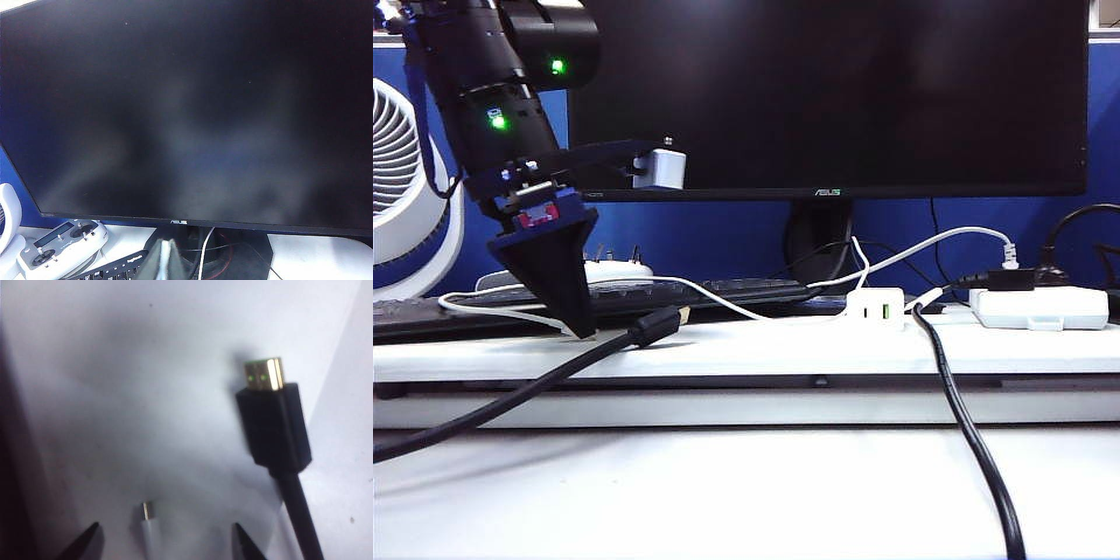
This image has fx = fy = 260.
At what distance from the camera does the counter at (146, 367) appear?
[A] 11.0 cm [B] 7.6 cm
A
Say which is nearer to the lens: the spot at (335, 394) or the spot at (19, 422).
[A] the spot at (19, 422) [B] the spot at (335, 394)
A
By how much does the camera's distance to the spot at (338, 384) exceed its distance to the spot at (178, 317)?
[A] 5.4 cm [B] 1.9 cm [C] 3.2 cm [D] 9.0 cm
C
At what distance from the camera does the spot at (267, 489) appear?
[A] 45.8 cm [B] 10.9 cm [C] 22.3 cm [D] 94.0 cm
B
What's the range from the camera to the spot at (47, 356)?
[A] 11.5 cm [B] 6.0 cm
A
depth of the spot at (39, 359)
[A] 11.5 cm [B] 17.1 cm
A
